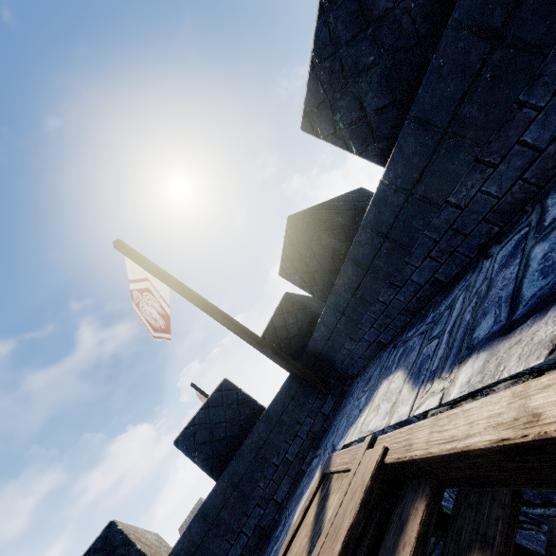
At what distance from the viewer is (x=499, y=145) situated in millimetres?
1971

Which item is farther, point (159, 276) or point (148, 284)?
point (148, 284)

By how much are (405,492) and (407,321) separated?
2173 millimetres

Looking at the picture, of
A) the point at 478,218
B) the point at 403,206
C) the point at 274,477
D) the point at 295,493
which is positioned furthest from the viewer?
the point at 274,477

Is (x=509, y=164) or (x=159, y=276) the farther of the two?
(x=159, y=276)

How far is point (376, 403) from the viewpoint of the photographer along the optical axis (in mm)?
2958

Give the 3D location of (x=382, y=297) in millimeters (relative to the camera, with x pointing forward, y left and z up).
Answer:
(3558, -1219, -238)

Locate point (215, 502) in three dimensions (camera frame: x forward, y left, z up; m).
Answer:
(4.30, 0.91, -3.26)

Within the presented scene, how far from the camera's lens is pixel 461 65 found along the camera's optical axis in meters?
1.82

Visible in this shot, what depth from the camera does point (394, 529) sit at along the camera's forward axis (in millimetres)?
1561

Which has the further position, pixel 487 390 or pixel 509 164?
pixel 509 164

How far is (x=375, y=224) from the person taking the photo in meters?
2.91

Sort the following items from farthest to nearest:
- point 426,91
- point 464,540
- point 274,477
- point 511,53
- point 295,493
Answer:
point 274,477 > point 295,493 > point 426,91 > point 511,53 > point 464,540

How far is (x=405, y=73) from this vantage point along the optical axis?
224 centimetres

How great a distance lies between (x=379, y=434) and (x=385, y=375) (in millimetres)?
953

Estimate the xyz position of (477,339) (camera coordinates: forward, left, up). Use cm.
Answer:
(167, -110, -34)

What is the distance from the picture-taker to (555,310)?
3.86 feet

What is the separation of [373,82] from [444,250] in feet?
4.89

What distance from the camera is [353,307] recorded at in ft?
13.1

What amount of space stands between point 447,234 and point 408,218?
1.11ft

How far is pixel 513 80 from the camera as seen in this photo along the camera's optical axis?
174cm

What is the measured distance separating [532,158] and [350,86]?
1.41 meters

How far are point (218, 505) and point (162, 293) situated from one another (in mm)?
4255
